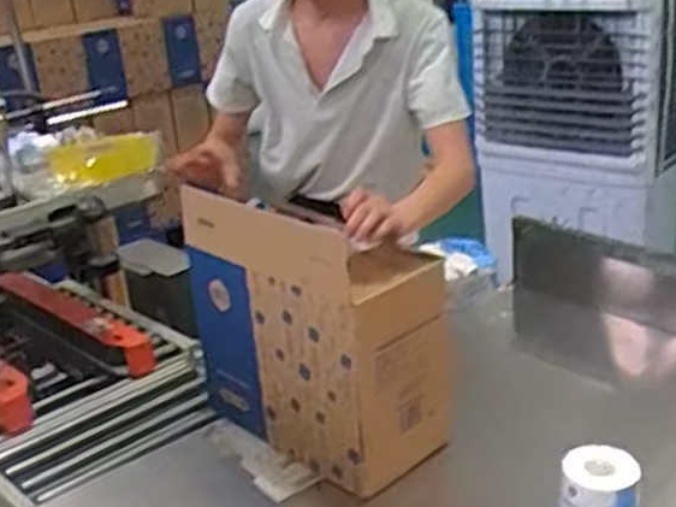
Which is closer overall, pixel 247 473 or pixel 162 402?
pixel 247 473

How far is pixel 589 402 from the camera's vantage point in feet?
6.873

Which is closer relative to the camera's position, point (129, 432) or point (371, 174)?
point (371, 174)

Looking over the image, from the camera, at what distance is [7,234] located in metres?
1.934

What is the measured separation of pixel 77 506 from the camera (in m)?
1.394

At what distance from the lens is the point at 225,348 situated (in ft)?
4.912

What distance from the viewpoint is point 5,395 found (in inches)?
78.86

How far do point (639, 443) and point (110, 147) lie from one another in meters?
1.461

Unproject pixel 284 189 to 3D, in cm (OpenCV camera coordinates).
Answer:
(-10.3, -12.3, 174.0)

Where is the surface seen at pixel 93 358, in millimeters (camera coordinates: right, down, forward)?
(-604, 258, 2219)

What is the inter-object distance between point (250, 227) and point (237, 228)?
0.024m

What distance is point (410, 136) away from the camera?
1.662 meters

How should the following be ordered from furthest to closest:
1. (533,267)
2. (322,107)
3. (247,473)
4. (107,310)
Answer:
1. (107,310)
2. (533,267)
3. (322,107)
4. (247,473)

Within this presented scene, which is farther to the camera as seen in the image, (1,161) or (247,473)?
(1,161)

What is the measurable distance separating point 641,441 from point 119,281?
1531mm

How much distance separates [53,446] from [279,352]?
830mm

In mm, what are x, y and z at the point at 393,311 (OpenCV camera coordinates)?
(81, 84, 1300)

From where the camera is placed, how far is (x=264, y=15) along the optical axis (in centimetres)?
161.2

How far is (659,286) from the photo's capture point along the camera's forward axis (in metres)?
2.019

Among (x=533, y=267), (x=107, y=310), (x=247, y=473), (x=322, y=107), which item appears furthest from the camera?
(x=107, y=310)

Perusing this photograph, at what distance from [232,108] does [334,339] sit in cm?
64.7

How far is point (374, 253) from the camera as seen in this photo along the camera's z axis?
1.304 meters

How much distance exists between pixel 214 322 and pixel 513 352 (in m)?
0.859
